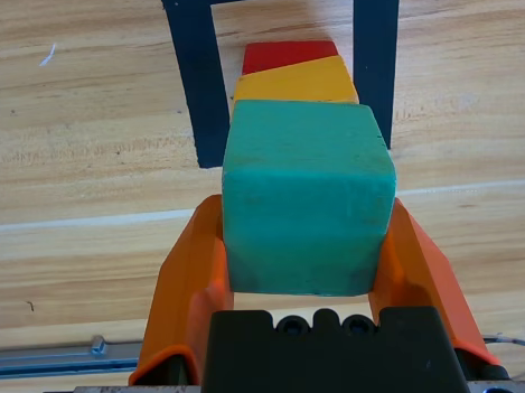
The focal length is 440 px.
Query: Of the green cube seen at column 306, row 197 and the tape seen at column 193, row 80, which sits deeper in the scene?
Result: the tape
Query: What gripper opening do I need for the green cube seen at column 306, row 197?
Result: 1.5 inches
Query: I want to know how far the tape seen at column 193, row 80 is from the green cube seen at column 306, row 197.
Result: 5.1 inches
